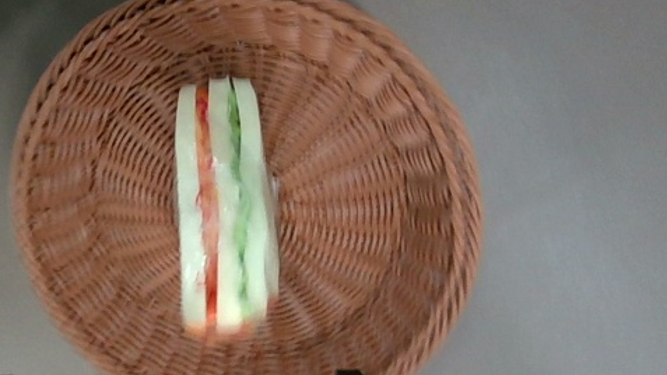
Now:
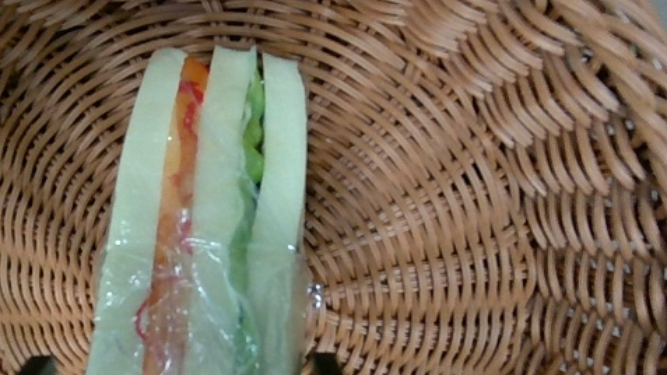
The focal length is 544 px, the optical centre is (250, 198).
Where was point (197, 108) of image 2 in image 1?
[206, 110]
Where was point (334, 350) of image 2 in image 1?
[304, 226]
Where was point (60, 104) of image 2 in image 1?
[136, 125]
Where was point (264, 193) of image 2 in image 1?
[243, 141]
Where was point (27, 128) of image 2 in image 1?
[121, 140]
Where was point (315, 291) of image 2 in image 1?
[286, 196]
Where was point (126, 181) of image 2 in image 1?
[180, 149]
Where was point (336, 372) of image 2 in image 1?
on the gripper
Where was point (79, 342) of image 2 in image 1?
[166, 255]
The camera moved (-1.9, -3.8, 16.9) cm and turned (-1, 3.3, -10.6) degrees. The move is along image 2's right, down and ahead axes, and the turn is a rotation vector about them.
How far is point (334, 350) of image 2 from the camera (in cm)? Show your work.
Same point in image 1: (304, 226)
Lens distortion: small
With the camera's turn undone = (304, 226) rotated by (1, -3.3, 10.6) degrees = (267, 223)
Parallax in y = 223 - 350 = -127 px
Pixels from centre = 223 - 198 = 25 px
Depth = (focal length × move down - pixels from centre × move ahead) / parallax = (544 × (-3.8) - 25 × 16.9) / (-127) = (-2067.2 - 422.5) / (-127) = -2489.7 / (-127) = 19.6 cm
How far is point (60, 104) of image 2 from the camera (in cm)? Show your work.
Same point in image 1: (136, 125)
Lens distortion: small
With the camera's turn undone = (136, 125) rotated by (1, -3.3, 10.6) degrees = (119, 91)
Parallax in x = 119 - 60 = 59 px
Pixels from centre = 119 - 250 = -131 px
Depth = (focal length × move right - pixels from centre × move ahead) / parallax = (544 × (-1.9) - (-131) × 16.9) / 59 = (-1033.6 - (-2213.9)) / 59 = 1180.3 / 59 = 20.0 cm
